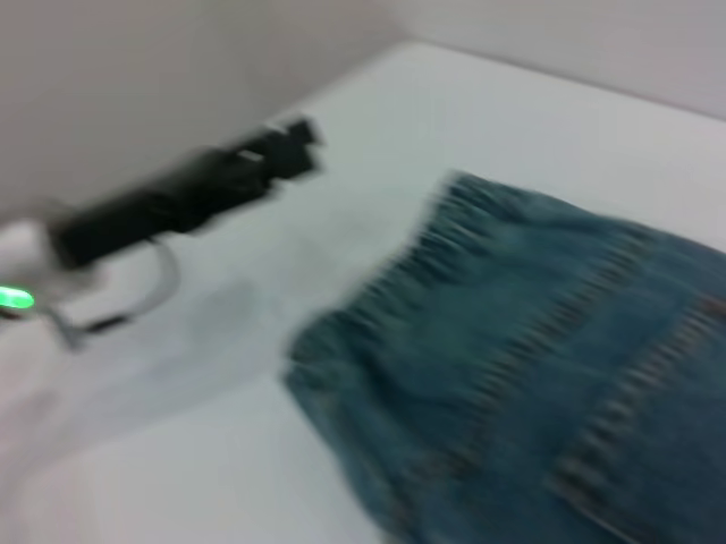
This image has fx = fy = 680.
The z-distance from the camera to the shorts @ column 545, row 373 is 34.2cm.
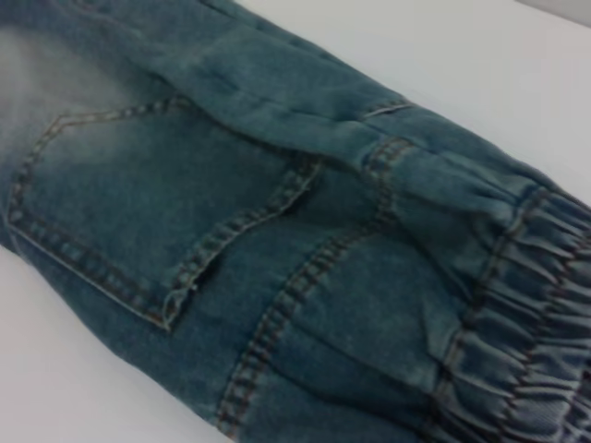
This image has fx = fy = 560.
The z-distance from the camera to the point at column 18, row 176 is 27.3cm.
